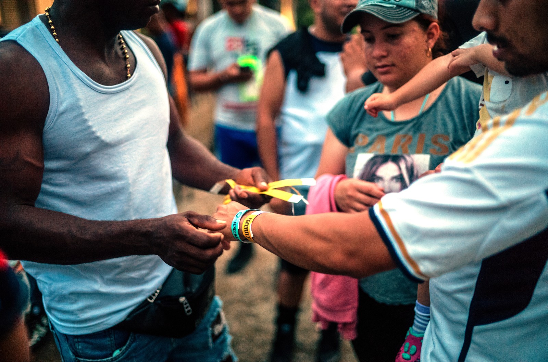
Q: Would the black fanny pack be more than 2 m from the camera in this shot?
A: nope
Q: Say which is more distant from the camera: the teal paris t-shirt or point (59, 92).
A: the teal paris t-shirt
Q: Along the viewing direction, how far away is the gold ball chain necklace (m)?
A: 1.21 m
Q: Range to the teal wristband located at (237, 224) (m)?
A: 1.06 m
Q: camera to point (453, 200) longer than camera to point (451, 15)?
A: nope
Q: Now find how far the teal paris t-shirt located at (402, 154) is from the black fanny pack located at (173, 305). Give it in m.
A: 0.62 m
